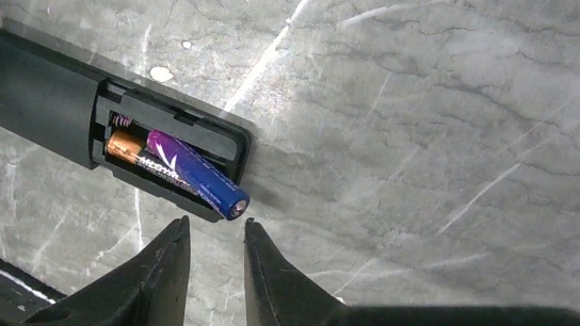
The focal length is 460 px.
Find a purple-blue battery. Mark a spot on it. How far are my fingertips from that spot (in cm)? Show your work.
Where the fingertips would meet: pixel (215, 228), depth ≈ 14.9 cm
Purple-blue battery: pixel (220, 193), depth ≈ 15.0 cm
Ahead = object depth - fingertip depth = 15.0 - 14.9 = 0.1 cm
Right of the fingertips ≈ 0.1 cm
Down from the fingertips ≈ -1.1 cm
Straight-line distance = sqrt(ahead^2 + right^2 + down^2) = sqrt(0.1^2 + 0.1^2 + (-1.1)^2) = 1.1 cm
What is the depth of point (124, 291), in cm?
8.6
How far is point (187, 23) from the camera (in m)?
0.151
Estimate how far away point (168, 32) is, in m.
0.155
